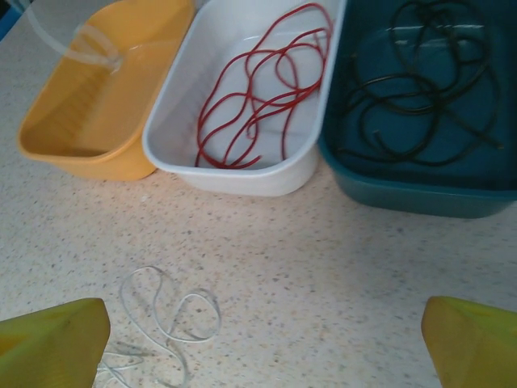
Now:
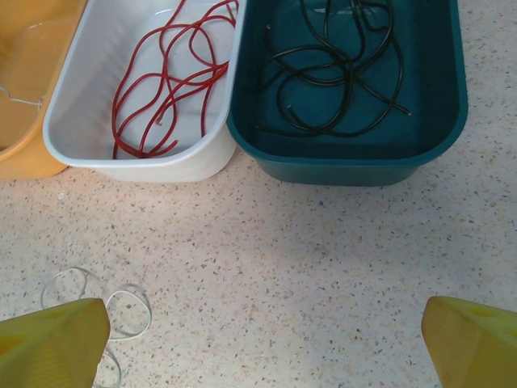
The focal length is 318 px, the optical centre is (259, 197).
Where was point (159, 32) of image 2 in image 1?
[245, 56]
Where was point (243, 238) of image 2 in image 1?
[317, 256]
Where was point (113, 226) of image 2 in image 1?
[189, 232]
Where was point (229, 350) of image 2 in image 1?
[297, 368]
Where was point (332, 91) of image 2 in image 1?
[416, 120]
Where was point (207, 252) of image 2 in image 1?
[279, 267]
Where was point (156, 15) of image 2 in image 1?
[244, 41]
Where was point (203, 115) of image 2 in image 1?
[284, 135]
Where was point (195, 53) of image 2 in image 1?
[279, 77]
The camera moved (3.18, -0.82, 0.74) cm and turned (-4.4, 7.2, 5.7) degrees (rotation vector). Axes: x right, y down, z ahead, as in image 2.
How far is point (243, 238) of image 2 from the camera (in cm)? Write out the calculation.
Match in image 1: (317, 256)
Lens distortion: small
Corrected for the turn = (317, 256) rotated by (4.4, -7.2, -5.7) degrees = (280, 226)
Disparity in x = 280 - 243 = 37 px
Pixels from centre = 280 - 259 = 21 px
Depth = (focal length * move right - pixels from centre * move ahead) / disparity = (318 * 3.18 - 21 * 0.74) / 37 = (1011.24 - 15.54) / 37 = 995.7 / 37 = 26.9 cm
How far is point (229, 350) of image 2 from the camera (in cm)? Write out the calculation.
Match in image 1: (297, 368)
Lens distortion: small
Corrected for the turn = (297, 368) rotated by (4.4, -7.2, -5.7) degrees = (271, 334)
Disparity in x = 271 - 229 = 42 px
Pixels from centre = 271 - 259 = 12 px
Depth = (focal length * move right - pixels from centre * move ahead) / disparity = (318 * 3.18 - 12 * 0.74) / 42 = (1011.24 - 8.88) / 42 = 1002.36 / 42 = 23.9 cm
